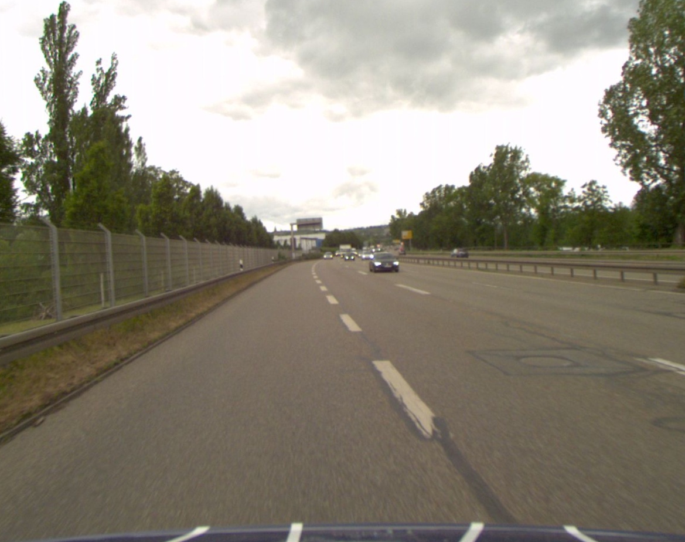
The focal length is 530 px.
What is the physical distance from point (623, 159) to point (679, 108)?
6686 millimetres

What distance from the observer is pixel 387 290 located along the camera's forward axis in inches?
763

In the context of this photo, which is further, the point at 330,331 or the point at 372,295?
the point at 372,295

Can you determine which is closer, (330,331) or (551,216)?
(330,331)

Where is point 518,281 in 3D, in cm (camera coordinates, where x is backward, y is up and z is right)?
(-2258, -44, 702)

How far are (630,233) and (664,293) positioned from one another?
58.1 meters

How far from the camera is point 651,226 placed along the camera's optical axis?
5539 cm

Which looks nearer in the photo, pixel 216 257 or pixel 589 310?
pixel 589 310

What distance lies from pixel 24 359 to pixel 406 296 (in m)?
12.5

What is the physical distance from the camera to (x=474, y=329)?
10.3 metres

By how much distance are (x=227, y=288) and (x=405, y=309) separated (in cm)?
1059

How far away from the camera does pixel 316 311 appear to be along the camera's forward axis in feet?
45.1

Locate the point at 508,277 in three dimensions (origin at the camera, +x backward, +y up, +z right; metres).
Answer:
(-25.30, -0.28, 7.40)

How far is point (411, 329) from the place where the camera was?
1028cm

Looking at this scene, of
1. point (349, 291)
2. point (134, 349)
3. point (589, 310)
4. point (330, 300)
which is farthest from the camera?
point (349, 291)

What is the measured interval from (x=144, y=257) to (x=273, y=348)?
5916mm

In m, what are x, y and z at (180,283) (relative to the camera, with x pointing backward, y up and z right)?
(-17.46, -0.43, -5.54)

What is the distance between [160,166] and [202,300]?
6177 centimetres

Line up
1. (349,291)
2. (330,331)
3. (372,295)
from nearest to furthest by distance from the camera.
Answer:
(330,331) → (372,295) → (349,291)

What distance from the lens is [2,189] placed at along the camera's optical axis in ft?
33.9

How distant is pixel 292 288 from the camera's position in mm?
24401

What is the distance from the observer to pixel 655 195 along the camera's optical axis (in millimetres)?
52255

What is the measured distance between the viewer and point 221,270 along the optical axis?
85.1 ft
